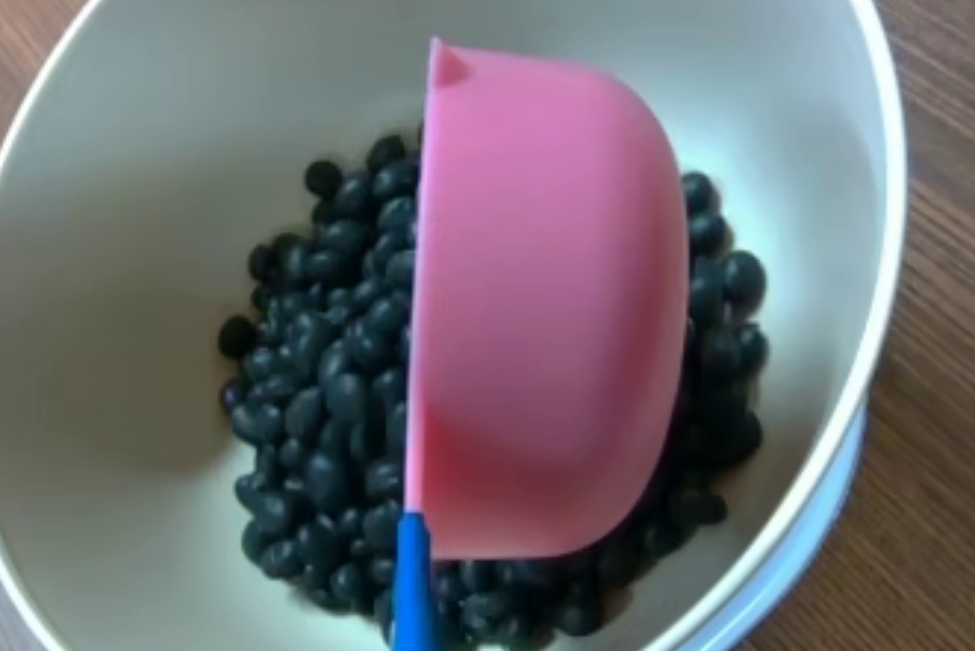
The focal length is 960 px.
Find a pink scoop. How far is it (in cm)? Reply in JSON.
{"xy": [552, 213], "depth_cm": 12.3}
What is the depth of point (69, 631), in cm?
16.3
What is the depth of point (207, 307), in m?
0.223
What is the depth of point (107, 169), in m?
0.202
